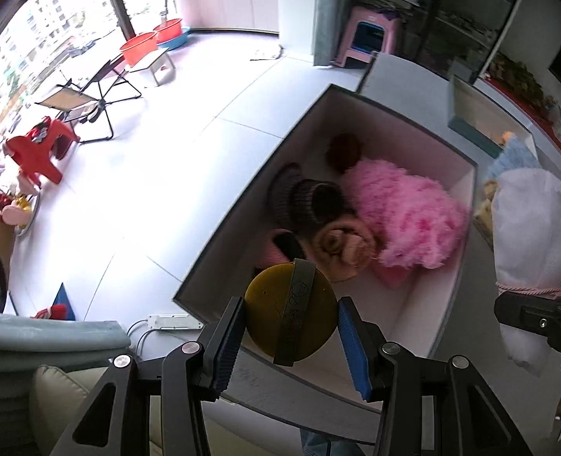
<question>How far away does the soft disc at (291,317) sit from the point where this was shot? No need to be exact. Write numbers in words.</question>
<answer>ten centimetres</answer>
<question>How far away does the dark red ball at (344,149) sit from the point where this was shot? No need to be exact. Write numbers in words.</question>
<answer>twenty-eight centimetres</answer>
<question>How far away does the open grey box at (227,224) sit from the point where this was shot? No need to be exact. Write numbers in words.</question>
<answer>nineteen centimetres</answer>
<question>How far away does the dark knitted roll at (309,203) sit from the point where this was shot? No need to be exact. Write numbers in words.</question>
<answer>twenty-one centimetres</answer>
